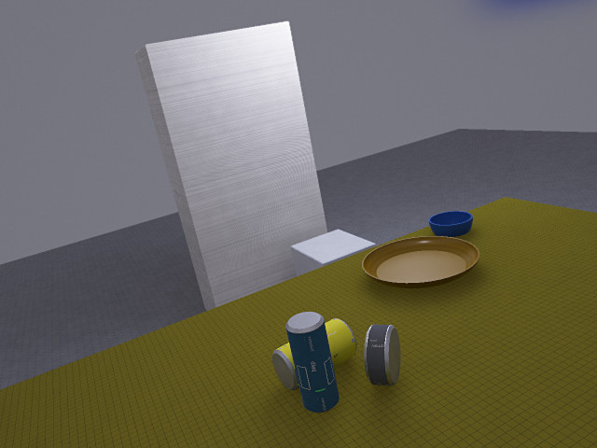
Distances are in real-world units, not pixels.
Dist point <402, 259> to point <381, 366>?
46.5 cm

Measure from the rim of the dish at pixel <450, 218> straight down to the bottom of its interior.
3.0 cm

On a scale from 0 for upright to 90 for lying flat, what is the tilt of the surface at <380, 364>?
16 degrees

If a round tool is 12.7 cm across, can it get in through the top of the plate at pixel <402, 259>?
yes

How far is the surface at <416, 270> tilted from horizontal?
0 degrees

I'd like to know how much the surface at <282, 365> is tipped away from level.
89 degrees

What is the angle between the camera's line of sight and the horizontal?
17 degrees

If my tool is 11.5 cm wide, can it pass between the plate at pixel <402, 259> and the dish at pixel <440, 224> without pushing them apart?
no

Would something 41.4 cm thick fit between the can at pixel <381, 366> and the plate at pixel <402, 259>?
no

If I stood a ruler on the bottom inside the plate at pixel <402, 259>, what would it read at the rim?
2.4 cm

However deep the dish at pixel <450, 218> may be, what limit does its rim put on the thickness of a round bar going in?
9.8 cm

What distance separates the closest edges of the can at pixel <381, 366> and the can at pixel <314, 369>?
4.3 cm

